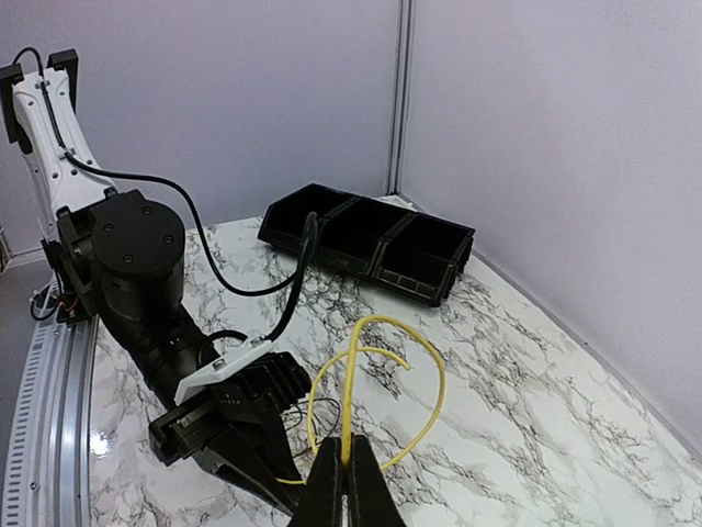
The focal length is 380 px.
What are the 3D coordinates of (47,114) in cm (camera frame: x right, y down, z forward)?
(-27.4, -13.6, 26.0)

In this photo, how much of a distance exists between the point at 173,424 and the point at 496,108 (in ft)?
2.314

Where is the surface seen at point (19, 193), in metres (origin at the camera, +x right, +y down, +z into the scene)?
(-0.716, -0.148, 0.618)

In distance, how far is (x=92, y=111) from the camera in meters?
0.628

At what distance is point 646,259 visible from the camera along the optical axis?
1.366 feet

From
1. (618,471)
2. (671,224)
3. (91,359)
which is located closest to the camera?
(618,471)

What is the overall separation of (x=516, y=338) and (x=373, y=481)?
1.766 ft

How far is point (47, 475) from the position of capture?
298 mm

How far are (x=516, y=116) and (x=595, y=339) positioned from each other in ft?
1.344

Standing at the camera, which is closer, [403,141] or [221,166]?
[221,166]

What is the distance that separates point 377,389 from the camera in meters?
0.457

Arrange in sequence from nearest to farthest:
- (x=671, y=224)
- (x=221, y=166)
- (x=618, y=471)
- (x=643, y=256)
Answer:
(x=618, y=471) → (x=671, y=224) → (x=643, y=256) → (x=221, y=166)

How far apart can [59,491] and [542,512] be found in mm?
531

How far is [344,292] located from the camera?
62.3cm

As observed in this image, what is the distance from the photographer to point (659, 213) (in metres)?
0.385

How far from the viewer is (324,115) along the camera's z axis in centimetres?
86.4

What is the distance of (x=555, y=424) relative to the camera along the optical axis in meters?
0.398

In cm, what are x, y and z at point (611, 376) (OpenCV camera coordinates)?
(40.9, 17.5, 45.6)

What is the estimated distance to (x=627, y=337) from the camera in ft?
1.503

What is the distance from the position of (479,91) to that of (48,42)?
2.883ft

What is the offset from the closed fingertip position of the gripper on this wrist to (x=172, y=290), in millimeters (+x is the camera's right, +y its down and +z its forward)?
(-102, -34, 116)

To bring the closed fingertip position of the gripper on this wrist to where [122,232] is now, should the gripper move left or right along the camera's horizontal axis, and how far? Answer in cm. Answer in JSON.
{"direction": "left", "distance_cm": 12.7}

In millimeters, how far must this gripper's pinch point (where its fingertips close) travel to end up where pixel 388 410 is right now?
362

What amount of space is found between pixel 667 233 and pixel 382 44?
0.748m

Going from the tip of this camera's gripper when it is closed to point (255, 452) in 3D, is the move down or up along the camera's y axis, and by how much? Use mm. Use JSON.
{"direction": "down", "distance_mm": 67}

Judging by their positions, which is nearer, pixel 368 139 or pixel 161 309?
pixel 161 309

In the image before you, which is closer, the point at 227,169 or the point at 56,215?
the point at 56,215
